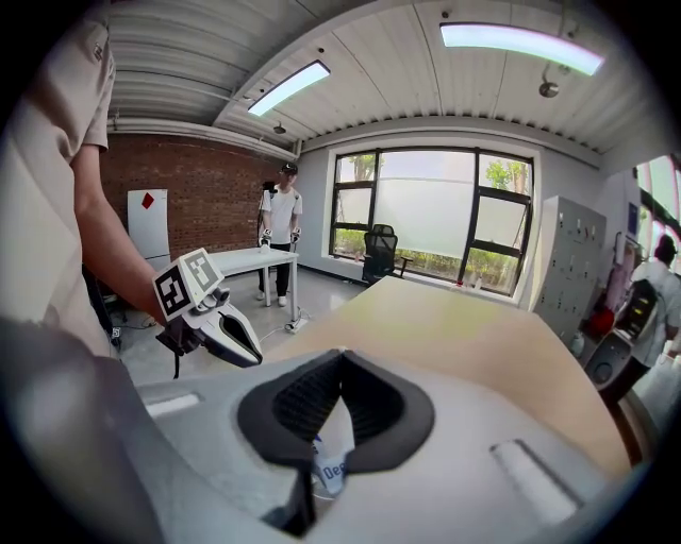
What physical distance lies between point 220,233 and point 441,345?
3.551 m

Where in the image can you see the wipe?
(331, 441)

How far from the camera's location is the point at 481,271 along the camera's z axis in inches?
85.70

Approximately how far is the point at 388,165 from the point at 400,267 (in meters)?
1.969

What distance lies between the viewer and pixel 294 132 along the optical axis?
102.78 inches

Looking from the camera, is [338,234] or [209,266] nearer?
[209,266]

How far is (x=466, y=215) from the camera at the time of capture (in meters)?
2.117

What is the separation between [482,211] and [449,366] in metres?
2.802

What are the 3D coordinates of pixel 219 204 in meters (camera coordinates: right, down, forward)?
(-2.289, -1.225, 2.435)

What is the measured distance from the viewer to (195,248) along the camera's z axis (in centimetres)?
225.5

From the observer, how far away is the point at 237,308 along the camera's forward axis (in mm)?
1897

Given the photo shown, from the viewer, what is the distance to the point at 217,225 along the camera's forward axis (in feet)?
8.243

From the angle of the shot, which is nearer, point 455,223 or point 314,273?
point 455,223

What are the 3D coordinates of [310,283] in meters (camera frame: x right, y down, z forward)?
(-0.624, 0.260, 3.070)

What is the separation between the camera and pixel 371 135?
232.2 cm

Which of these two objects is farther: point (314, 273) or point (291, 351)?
point (314, 273)

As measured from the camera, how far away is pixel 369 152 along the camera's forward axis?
107.27 inches

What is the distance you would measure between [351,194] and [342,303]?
2271mm
